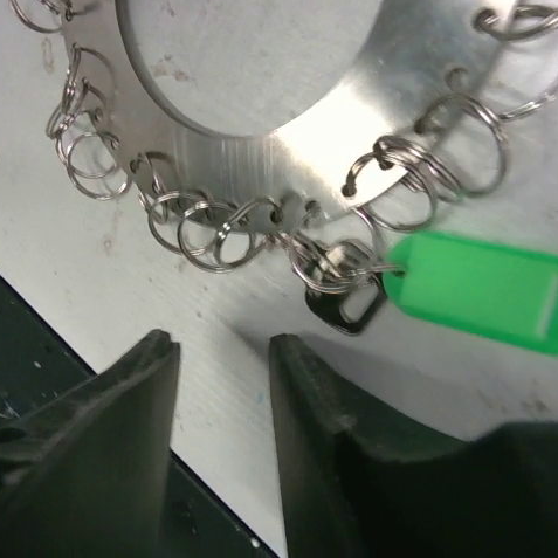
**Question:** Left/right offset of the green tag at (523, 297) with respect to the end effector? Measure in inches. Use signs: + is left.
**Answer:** -2.7

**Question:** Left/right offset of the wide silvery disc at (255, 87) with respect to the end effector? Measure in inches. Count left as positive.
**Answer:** -0.4

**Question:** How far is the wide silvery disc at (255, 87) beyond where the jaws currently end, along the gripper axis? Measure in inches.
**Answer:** 1.9

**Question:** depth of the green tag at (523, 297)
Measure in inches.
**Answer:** 4.4

